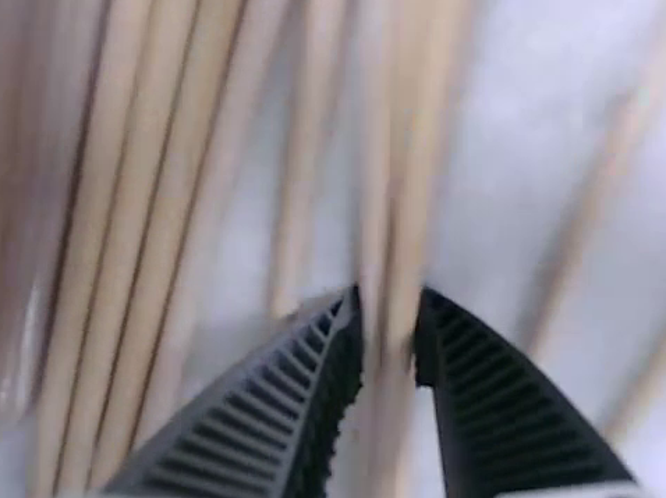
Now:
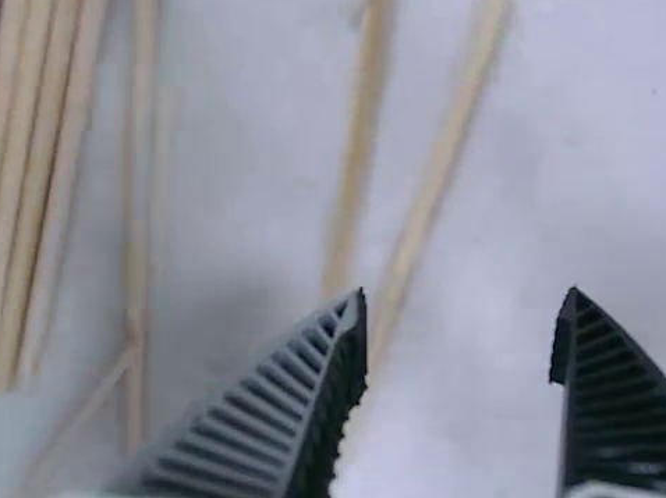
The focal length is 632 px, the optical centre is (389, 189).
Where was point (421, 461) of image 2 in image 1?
out of view
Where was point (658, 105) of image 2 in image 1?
out of view
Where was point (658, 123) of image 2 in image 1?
out of view
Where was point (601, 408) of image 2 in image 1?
on the gripper
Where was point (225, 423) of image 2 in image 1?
on the gripper
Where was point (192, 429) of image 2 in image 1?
on the gripper
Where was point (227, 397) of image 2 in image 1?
on the gripper
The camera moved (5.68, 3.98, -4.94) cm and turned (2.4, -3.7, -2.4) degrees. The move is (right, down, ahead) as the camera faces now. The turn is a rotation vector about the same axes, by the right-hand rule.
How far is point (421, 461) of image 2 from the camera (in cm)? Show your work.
Same point in image 1: out of view, so can't triangulate
Depth by eye: about 21.9 cm
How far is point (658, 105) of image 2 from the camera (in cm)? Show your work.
Same point in image 1: out of view, so can't triangulate
Depth by eye: about 16.1 cm
